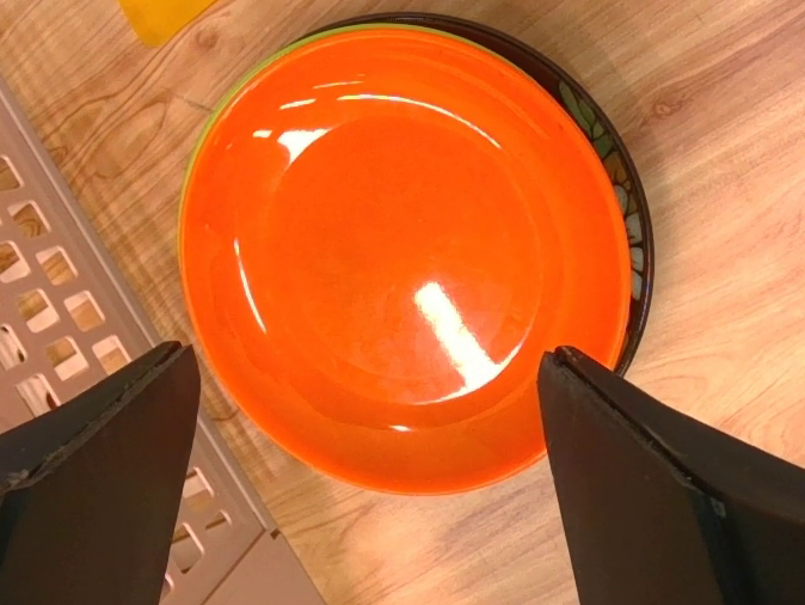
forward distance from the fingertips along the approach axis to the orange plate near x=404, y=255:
8.3 centimetres
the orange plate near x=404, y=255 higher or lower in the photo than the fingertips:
higher
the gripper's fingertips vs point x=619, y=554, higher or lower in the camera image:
higher
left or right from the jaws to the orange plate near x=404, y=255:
right
